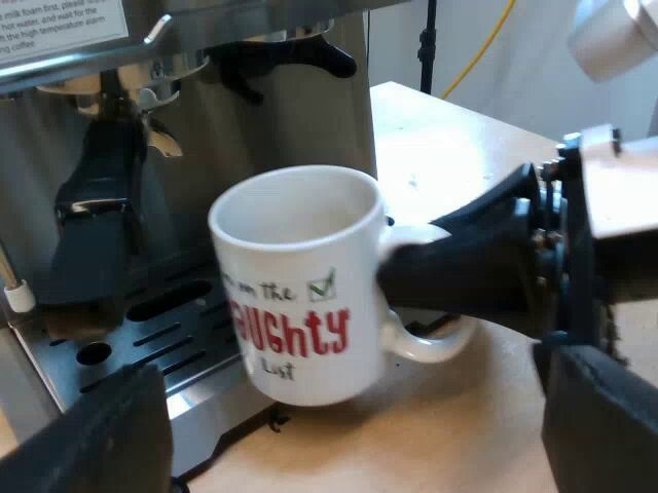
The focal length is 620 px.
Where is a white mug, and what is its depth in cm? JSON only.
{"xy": [327, 349], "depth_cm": 28.7}
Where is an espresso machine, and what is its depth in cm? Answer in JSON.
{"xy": [140, 107], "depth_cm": 29.3}
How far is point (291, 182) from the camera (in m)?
0.320
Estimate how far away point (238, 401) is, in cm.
34.5
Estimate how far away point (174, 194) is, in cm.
40.6
